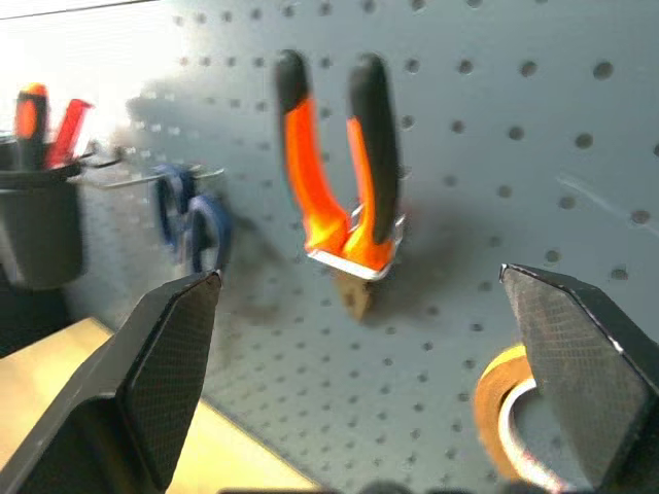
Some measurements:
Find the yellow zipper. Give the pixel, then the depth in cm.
I can't tell, because I don't see any yellow zipper.
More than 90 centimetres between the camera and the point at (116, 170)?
no
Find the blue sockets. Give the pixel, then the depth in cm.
The camera can't see the blue sockets from here.
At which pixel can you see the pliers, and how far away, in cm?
(382, 154), 14.4 centimetres
